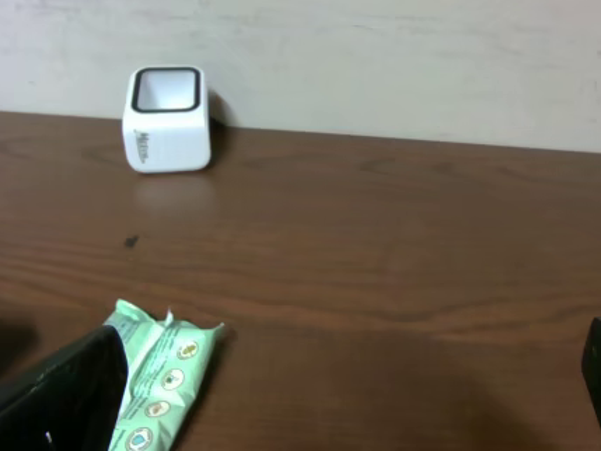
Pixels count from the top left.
1. Would the green packet at (168, 346) remain out ahead of the end effector after it moves 30 centimeters forward? Format: JSON
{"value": false}
2. Would you say the green packet at (168, 346) is left or right of the gripper? Format: JSON
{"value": "left"}
